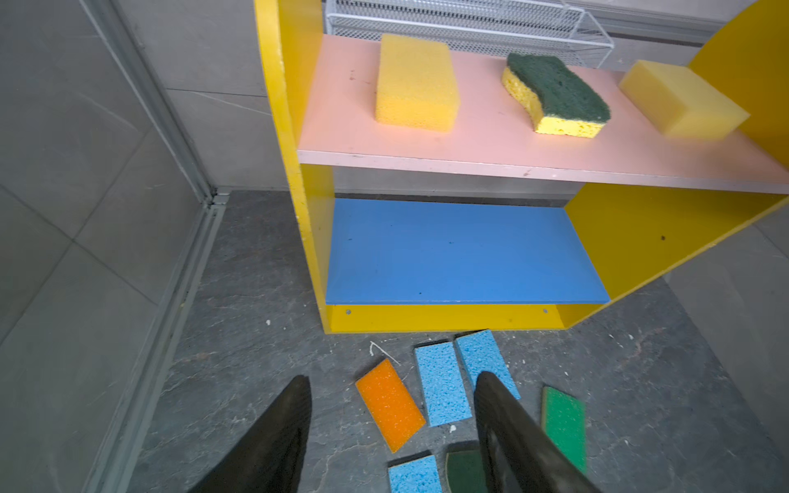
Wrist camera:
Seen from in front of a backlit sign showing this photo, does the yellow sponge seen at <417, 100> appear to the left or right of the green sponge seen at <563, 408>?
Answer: left
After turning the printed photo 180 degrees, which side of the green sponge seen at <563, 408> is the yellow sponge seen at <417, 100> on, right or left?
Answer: right
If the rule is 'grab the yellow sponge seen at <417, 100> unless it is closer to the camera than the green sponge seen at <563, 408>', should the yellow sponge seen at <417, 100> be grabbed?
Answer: no
